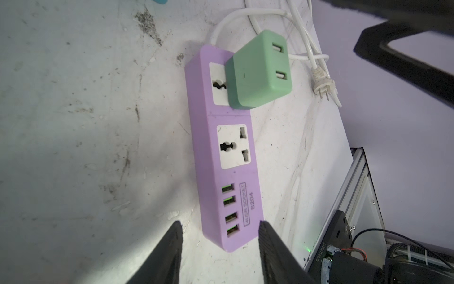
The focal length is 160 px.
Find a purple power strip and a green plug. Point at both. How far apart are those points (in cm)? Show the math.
Purple power strip: pixel (208, 115), depth ≈ 12.8 cm
Green plug: pixel (257, 67), depth ≈ 11.0 cm
Gap across the image ≈ 4.6 cm
Depth gap = 12.8 - 11.0 = 1.8 cm
Distance = √(gap across the image² + depth gap²) = √(4.6² + 1.8²) = 4.9 cm
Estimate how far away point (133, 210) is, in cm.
11.8
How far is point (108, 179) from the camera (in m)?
0.111
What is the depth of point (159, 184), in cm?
12.9
